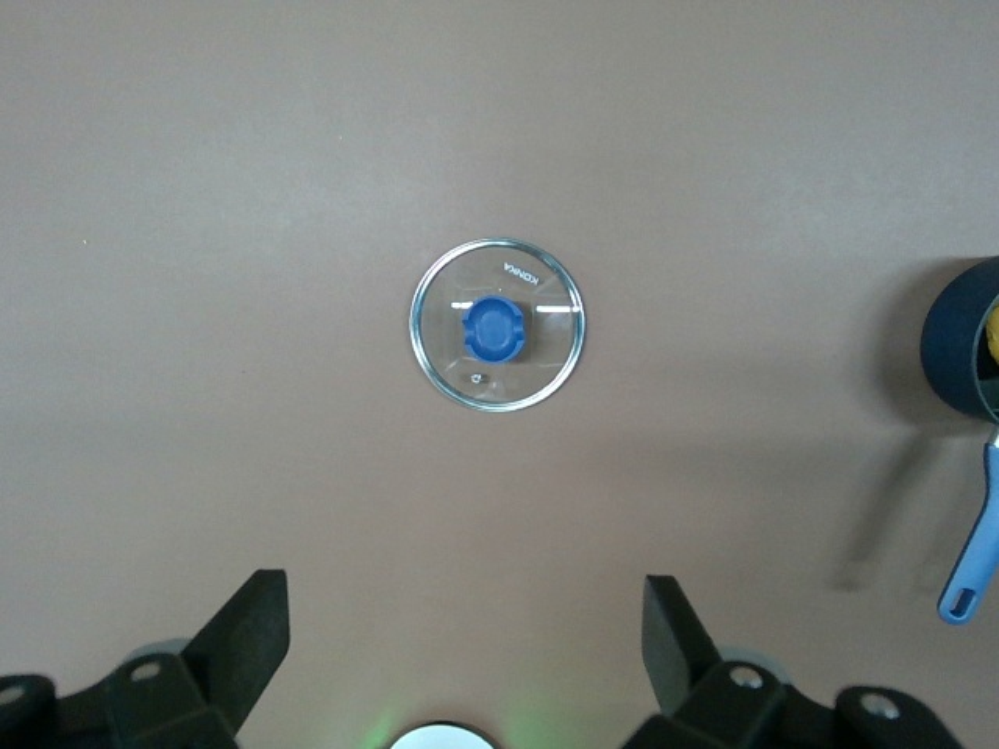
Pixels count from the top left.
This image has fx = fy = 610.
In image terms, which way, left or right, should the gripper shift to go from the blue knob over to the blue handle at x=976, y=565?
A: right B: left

A

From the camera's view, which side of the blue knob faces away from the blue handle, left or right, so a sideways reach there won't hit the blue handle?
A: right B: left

B

